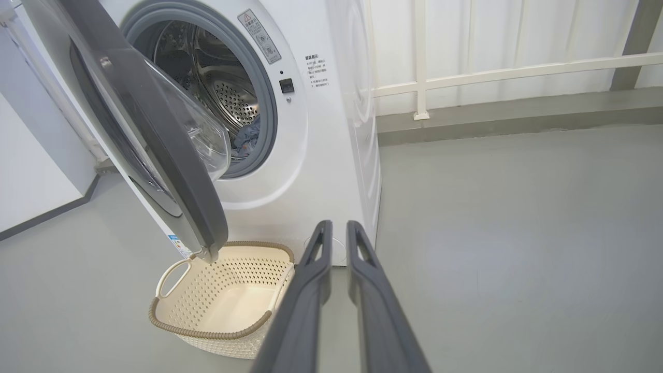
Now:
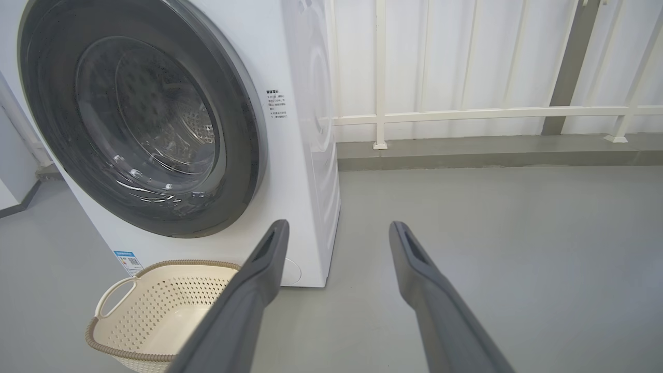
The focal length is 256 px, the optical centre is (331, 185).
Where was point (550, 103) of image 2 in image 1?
[623, 52]
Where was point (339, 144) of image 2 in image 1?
[377, 117]
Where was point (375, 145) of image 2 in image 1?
[415, 115]
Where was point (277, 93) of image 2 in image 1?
[317, 58]
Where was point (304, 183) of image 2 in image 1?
[349, 158]
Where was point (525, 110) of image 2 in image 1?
[592, 63]
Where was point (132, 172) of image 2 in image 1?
hidden
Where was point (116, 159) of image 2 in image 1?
hidden
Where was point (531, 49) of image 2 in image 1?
out of view
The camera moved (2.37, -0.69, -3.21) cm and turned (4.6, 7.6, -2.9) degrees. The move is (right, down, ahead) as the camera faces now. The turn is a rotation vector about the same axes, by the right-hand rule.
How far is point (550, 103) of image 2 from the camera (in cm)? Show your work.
In image 1: (623, 52)
Lens distortion: too large to triangulate
Depth by eye ~ 114.7 cm
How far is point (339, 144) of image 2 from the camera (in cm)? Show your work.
In image 1: (377, 117)
Lens distortion: small
Without the rotation = (377, 117) rotated by (-4.6, -7.6, 2.9) degrees = (345, 141)
Shift in x = 345 - 339 = 6 px, too small to triangulate
Depth by eye ~ 133.3 cm
